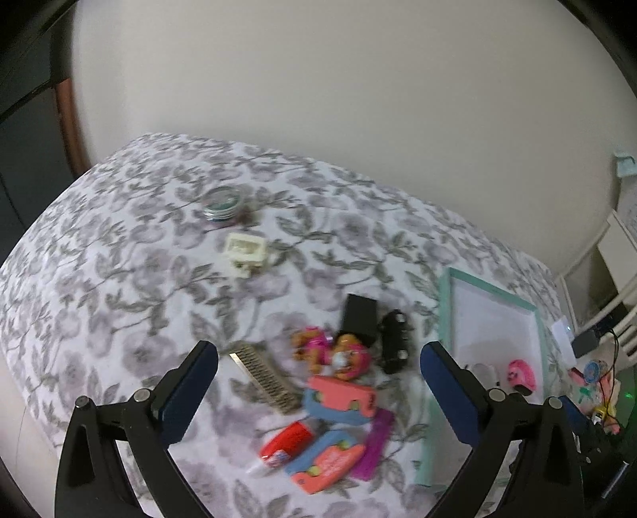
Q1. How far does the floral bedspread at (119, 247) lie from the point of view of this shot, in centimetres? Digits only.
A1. 28.4

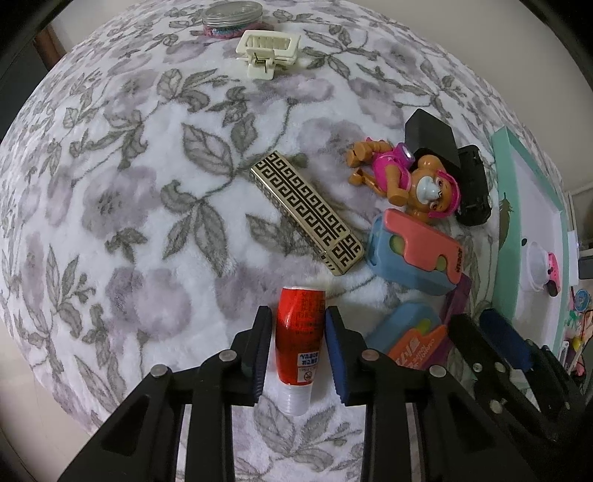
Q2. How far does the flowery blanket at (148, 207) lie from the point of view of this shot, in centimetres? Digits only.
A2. 12.3

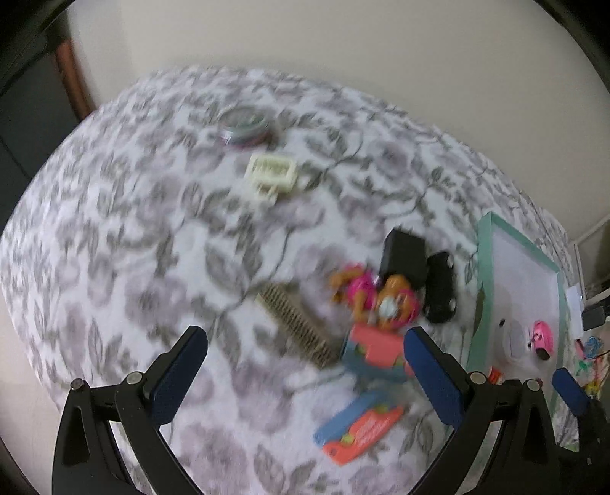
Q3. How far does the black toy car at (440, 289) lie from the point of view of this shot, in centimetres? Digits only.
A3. 19.3

